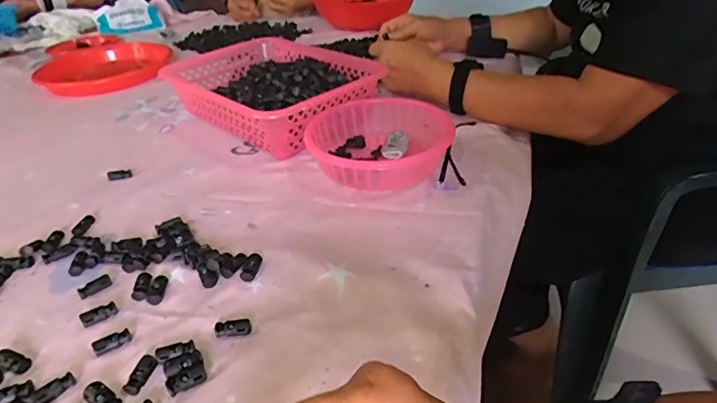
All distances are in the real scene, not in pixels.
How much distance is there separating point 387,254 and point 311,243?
0.242ft

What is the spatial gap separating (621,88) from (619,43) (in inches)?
4.32

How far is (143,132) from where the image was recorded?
0.72 meters

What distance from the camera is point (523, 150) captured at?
24.43 inches

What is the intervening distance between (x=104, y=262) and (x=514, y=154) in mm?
469

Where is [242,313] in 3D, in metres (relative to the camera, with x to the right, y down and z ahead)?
(-0.094, 0.092, 0.401)

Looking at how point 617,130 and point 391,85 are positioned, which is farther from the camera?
point 391,85

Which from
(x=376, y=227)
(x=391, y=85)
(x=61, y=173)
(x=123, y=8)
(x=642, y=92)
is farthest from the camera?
(x=123, y=8)

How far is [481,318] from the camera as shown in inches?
15.26

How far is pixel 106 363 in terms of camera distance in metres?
0.37

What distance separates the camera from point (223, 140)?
2.211 feet

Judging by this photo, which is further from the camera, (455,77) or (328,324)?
(455,77)

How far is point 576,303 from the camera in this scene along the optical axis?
65.8 cm

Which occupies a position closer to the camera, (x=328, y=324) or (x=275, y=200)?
(x=328, y=324)

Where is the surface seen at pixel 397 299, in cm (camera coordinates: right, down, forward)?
(3.2, 8.1, 40.4)

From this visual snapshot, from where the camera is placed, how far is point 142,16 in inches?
46.29

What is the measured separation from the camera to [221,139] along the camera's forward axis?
2.225 ft

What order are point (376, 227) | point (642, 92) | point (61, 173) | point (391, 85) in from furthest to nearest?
point (391, 85), point (61, 173), point (642, 92), point (376, 227)

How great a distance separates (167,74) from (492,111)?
459mm

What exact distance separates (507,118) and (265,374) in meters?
0.46

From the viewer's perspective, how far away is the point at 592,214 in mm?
586

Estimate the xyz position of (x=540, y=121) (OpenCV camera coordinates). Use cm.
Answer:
(23.0, -10.1, 62.0)

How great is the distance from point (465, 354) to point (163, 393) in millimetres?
214
